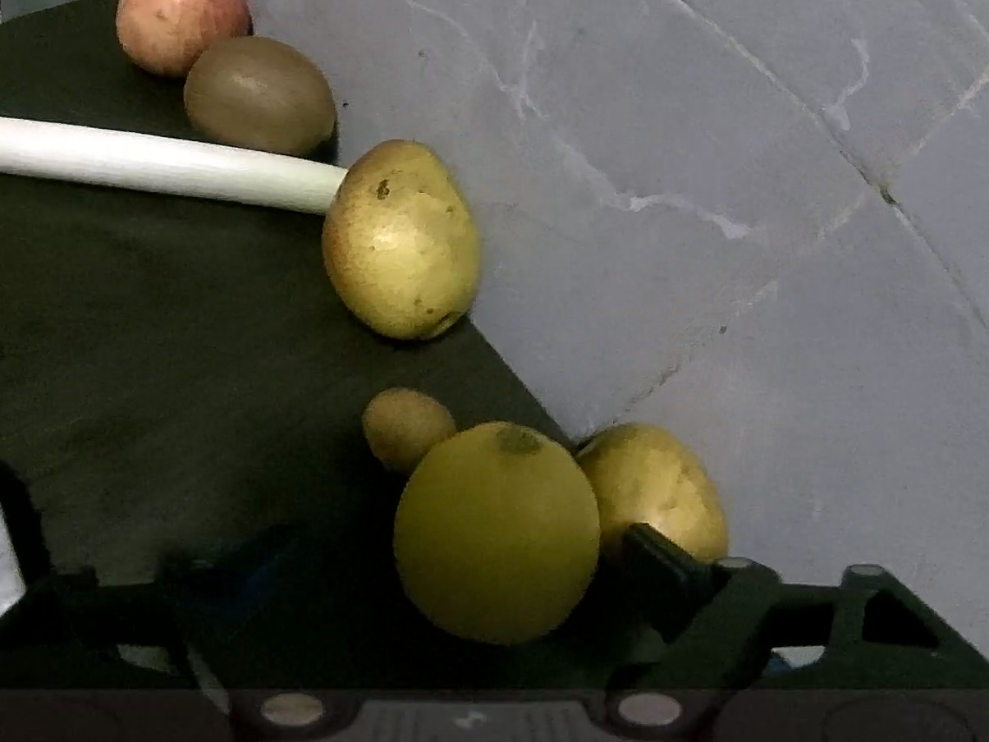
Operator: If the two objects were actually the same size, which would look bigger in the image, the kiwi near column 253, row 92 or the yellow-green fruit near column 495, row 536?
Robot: the yellow-green fruit
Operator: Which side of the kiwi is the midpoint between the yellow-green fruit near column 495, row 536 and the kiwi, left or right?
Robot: right
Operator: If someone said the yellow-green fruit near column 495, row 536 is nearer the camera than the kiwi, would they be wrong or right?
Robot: right
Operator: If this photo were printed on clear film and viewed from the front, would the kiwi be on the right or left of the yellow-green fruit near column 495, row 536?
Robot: left
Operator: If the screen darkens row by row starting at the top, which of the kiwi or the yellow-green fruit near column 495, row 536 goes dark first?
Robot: the kiwi
